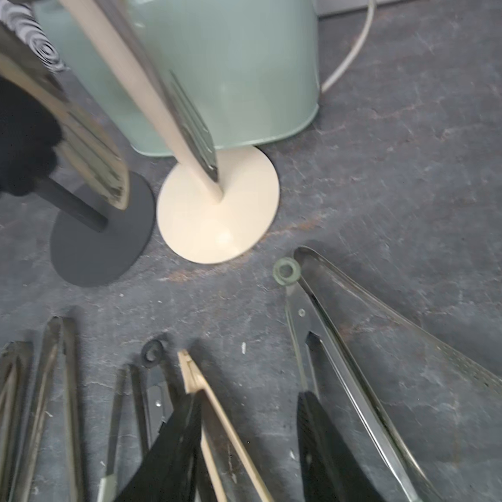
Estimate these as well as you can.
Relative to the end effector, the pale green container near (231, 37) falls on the left.
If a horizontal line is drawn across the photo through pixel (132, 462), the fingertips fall above it.
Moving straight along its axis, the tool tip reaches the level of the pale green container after 0.193 metres.
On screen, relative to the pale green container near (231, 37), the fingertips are lower.
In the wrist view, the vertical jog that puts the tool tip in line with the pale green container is 0.119 metres up.
